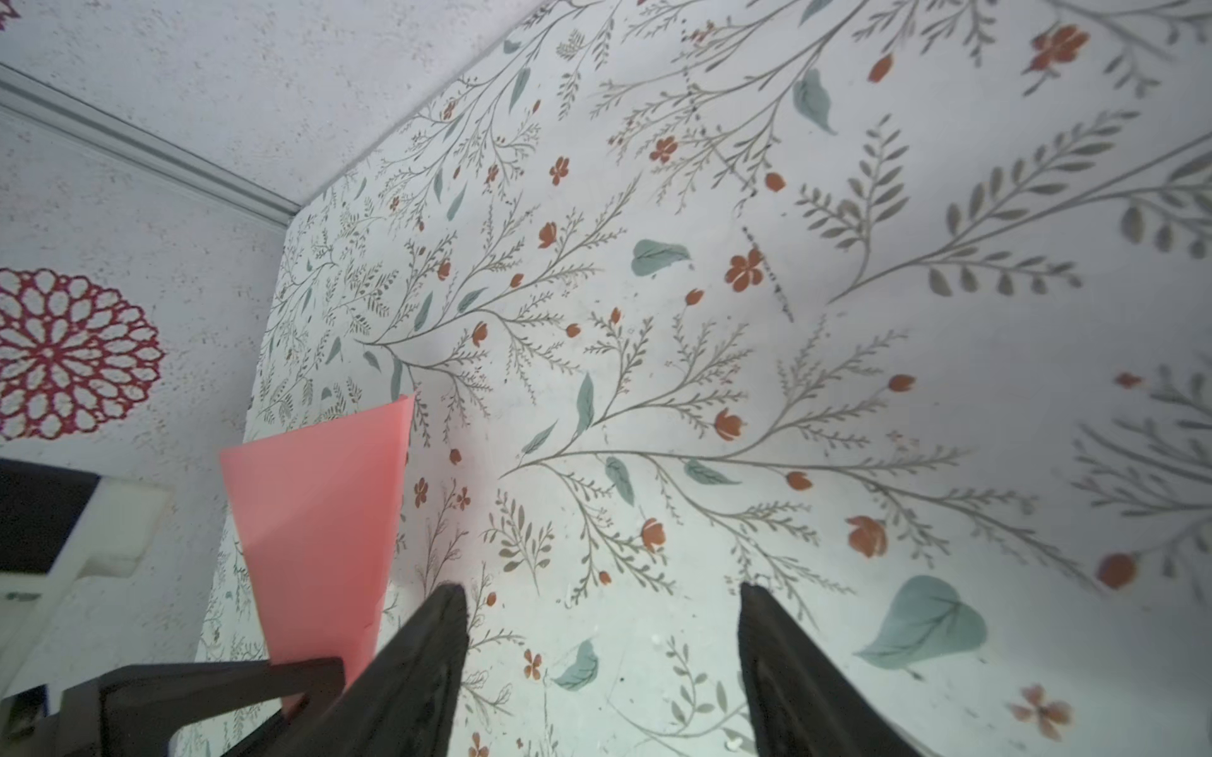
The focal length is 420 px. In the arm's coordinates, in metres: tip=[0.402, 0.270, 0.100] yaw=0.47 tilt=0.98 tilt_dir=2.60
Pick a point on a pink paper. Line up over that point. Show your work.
Pink paper: pixel (313, 482)
Where the gripper would land: (735, 571)
Offset right in the image ~ -0.160 m
Offset up in the image ~ 0.032 m
Image right, in the arm's axes = (cos(yaw), sin(yaw)) = (cos(0.47), sin(0.47)) = (0.892, 0.453)
Image up, in the arm's axes = (-sin(yaw), cos(yaw)) = (-0.453, 0.892)
Move = offset right * image right + offset up * image up = -0.160 * (0.892, 0.453) + 0.032 * (-0.453, 0.892) = (-0.157, -0.044) m
Goal = tip + move = (0.402, 0.270) + (-0.157, -0.044) = (0.245, 0.226) m
Distance to move = sqrt((-0.157)**2 + (-0.044)**2) = 0.163 m
Already lined up (within 0.02 m)? 0.163 >= 0.02, so no
